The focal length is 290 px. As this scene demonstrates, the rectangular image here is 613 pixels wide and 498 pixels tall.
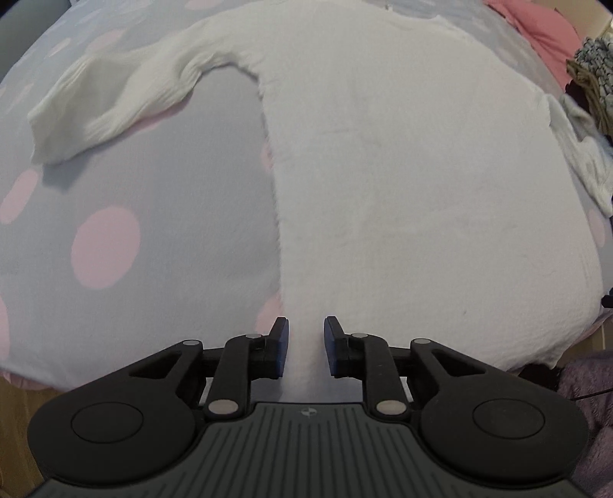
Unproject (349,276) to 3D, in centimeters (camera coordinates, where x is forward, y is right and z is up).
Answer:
(20.2, 2.8, -1.3)

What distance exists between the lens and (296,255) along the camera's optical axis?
0.671 feet

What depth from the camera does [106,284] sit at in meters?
0.18

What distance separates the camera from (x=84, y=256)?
183 mm

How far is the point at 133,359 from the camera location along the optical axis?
0.555 feet

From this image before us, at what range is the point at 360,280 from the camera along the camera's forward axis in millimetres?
201

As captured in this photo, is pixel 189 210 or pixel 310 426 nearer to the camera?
pixel 310 426

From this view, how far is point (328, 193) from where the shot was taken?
220 millimetres

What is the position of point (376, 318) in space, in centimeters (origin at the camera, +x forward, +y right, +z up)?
(19.3, 4.7, -4.2)

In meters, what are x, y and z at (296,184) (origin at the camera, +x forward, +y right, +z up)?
(0.220, -0.010, 0.058)

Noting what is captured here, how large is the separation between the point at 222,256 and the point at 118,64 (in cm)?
30.6

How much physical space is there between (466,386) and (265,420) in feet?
0.17

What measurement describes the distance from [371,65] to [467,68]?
200mm

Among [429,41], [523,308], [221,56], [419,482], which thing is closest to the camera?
[419,482]

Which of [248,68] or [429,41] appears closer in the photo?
[248,68]

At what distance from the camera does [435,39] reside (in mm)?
344

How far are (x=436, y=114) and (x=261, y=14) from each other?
11.37 inches

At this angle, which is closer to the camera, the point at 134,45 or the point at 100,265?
the point at 100,265

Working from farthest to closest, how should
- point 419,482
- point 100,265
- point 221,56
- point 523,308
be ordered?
1. point 221,56
2. point 523,308
3. point 100,265
4. point 419,482

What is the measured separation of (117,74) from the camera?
0.23m

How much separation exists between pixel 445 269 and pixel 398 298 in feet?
0.17

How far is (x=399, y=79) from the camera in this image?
0.905 ft

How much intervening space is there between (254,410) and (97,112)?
13.10 inches
